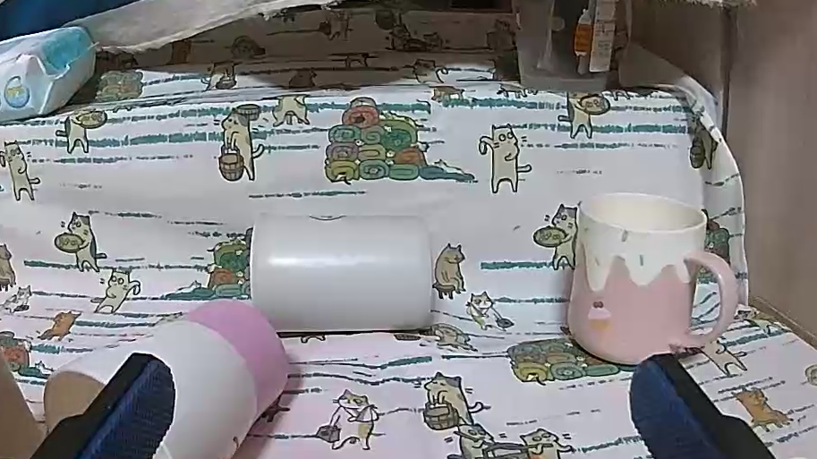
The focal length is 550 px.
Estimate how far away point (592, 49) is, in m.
0.397
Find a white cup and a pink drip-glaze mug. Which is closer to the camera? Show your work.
White cup: pixel (321, 275), depth ≈ 33.0 cm
Pink drip-glaze mug: pixel (639, 246), depth ≈ 29.1 cm
Depths: 29.1 < 33.0
Closer: pink drip-glaze mug
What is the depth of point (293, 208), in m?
0.410
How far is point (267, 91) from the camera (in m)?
0.434
